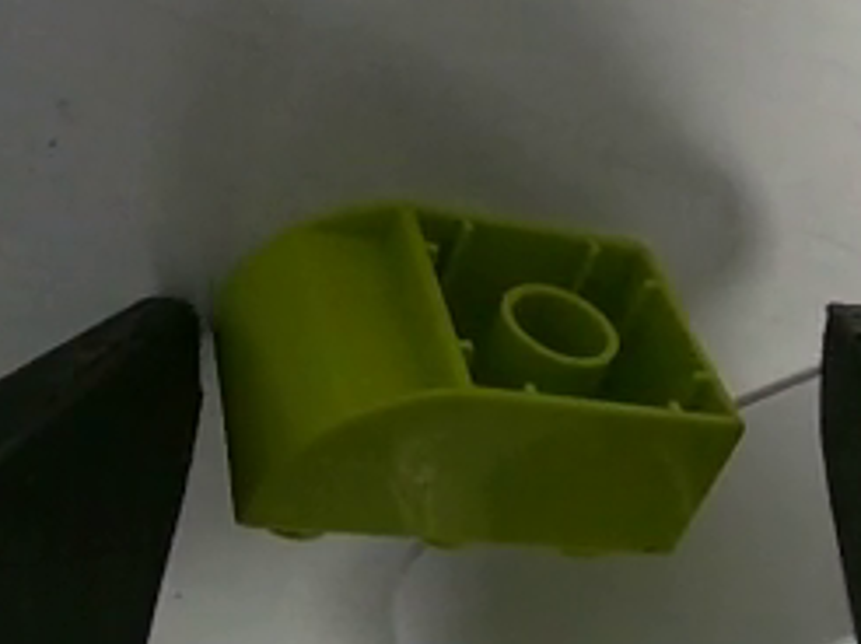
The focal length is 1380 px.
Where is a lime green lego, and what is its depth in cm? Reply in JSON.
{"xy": [442, 376], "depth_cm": 13.2}
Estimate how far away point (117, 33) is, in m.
0.130
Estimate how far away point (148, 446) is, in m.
0.125
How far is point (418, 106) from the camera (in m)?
0.143
